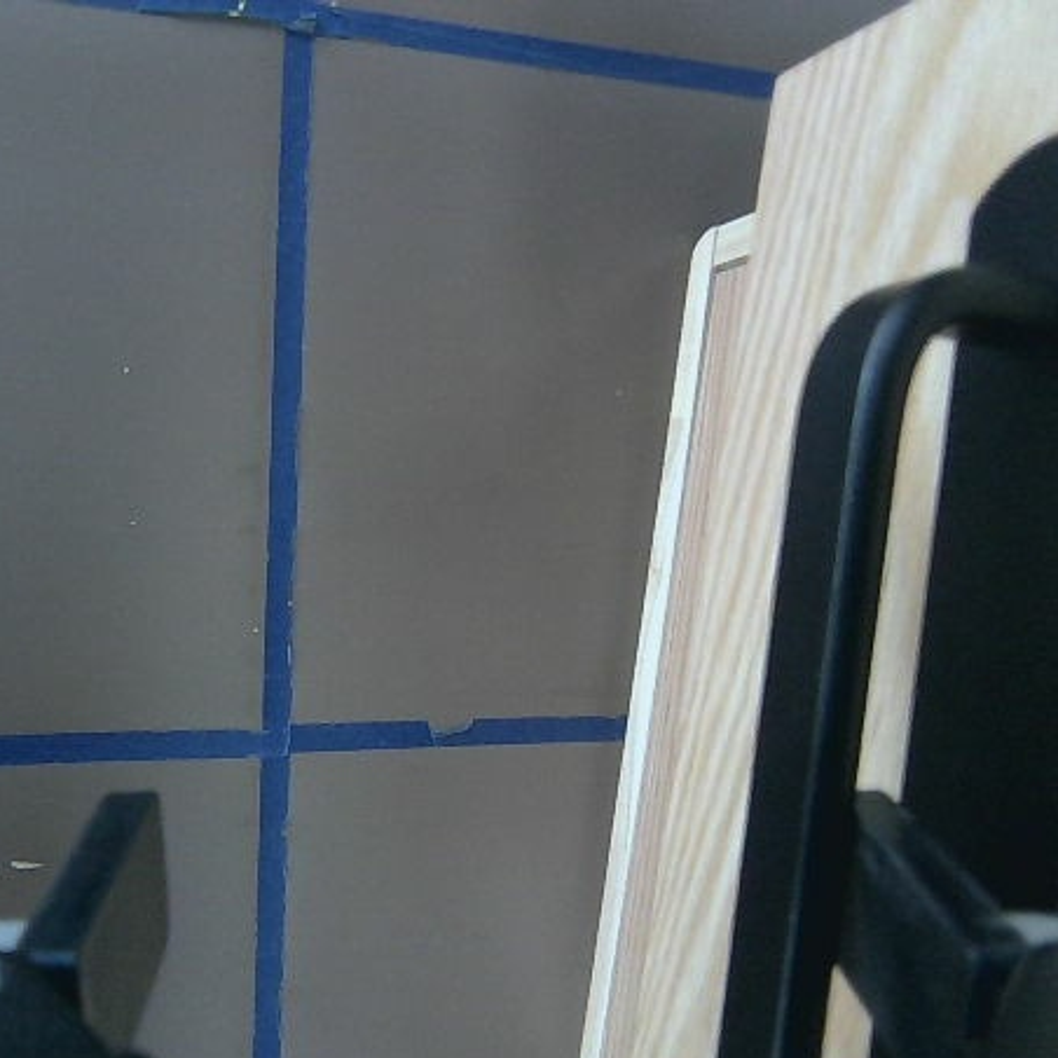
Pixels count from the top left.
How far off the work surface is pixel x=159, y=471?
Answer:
0 millimetres
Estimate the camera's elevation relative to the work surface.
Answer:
364 millimetres
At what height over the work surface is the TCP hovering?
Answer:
217 millimetres
